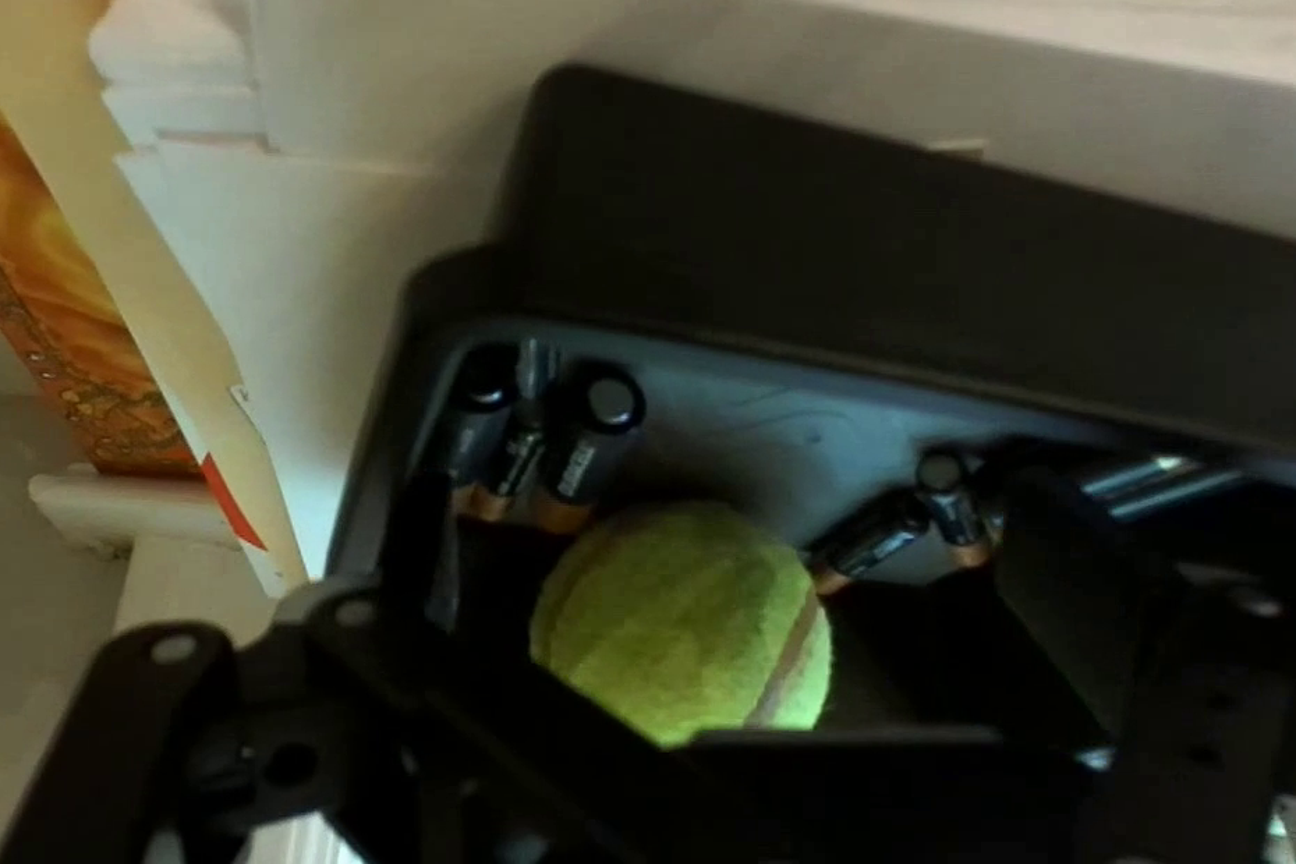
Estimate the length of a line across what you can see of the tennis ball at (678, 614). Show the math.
Actual span ≈ 6.0 cm
Edge pixels: (573, 543), (822, 711)
Apparent span = √((822 − 573)² + (711 − 543)²) = 300 px
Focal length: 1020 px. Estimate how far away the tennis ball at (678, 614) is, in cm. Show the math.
Depth = focal length × actual span / apparent span = 1020 × 6.0 / 300 = 20.4 cm
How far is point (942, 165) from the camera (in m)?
0.138
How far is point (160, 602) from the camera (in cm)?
38.1
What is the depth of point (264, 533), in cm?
29.5
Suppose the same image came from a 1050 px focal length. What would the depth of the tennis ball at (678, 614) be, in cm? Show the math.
Depth = focal length × actual span / apparent span = 1050 × 6.0 / 300 = 21.0 cm
